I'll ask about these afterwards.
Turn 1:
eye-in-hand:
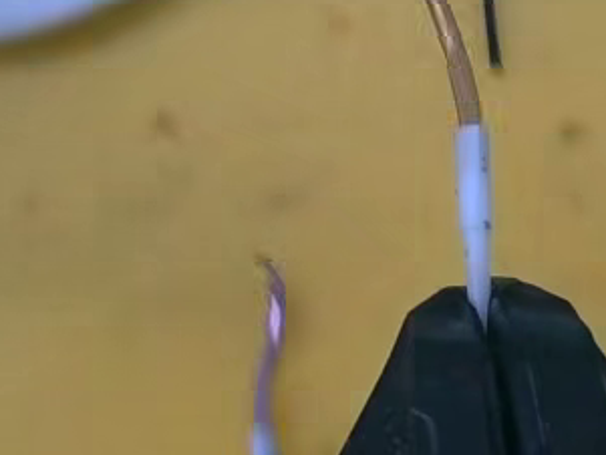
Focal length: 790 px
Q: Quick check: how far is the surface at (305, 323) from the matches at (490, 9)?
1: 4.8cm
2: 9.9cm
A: 2: 9.9cm
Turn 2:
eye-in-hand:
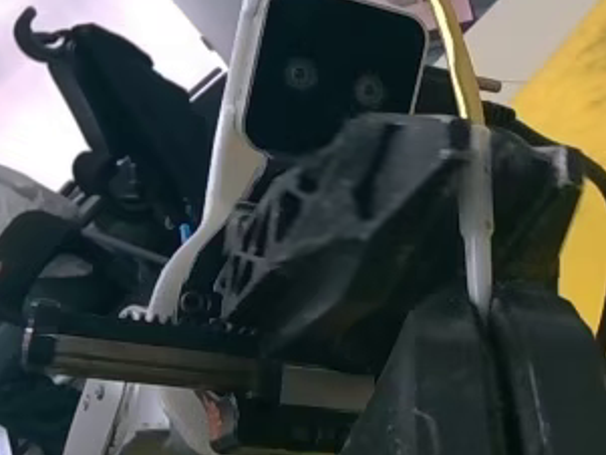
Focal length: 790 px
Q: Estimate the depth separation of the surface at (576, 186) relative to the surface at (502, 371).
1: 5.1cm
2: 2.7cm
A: 2: 2.7cm
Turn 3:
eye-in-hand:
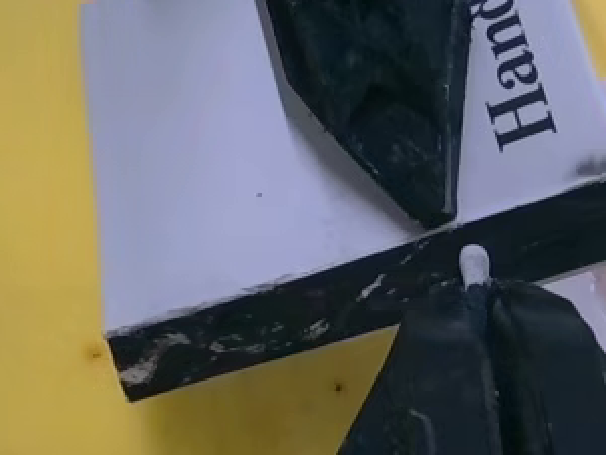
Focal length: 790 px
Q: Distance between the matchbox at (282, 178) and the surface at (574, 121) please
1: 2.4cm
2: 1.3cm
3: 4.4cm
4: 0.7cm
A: 3: 4.4cm
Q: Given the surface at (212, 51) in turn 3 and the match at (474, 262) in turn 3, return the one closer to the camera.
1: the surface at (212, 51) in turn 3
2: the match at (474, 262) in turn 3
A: 2: the match at (474, 262) in turn 3
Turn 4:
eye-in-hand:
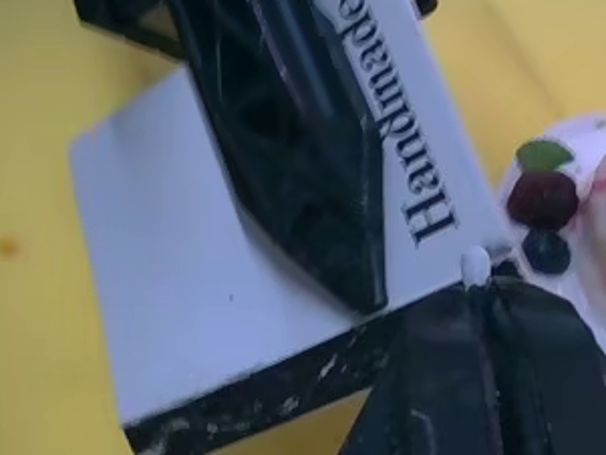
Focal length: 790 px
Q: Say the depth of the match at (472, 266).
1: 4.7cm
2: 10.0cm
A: 2: 10.0cm
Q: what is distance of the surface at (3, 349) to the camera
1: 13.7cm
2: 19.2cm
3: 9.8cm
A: 2: 19.2cm
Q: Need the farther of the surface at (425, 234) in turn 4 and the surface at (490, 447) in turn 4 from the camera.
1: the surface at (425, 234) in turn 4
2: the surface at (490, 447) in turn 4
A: 1: the surface at (425, 234) in turn 4
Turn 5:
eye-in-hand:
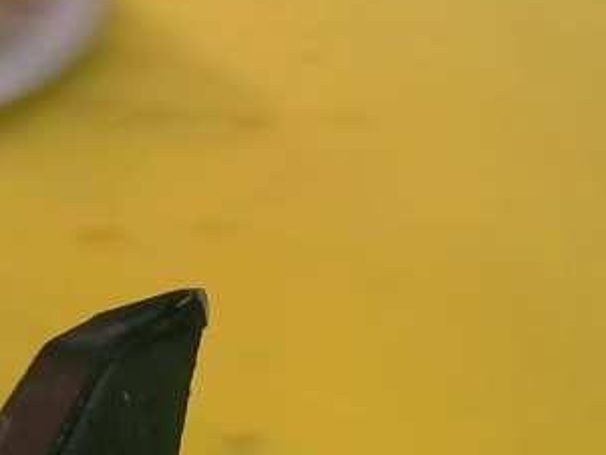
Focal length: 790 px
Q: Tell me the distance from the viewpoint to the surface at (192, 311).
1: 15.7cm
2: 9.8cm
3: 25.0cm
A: 2: 9.8cm
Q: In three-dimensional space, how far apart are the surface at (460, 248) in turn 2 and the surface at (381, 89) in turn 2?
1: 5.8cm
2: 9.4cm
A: 2: 9.4cm
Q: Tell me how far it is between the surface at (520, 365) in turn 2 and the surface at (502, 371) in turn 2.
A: 0.3cm
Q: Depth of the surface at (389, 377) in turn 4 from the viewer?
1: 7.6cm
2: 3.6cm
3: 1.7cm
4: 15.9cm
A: 1: 7.6cm
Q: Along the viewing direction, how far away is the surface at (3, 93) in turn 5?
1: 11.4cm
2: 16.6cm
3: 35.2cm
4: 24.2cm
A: 4: 24.2cm
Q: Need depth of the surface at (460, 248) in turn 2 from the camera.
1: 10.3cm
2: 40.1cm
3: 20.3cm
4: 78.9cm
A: 1: 10.3cm
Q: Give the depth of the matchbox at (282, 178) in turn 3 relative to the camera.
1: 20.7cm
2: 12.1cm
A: 2: 12.1cm
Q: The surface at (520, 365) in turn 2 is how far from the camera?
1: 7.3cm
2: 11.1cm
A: 1: 7.3cm
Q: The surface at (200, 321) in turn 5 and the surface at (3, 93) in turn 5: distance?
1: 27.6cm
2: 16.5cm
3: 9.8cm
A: 2: 16.5cm
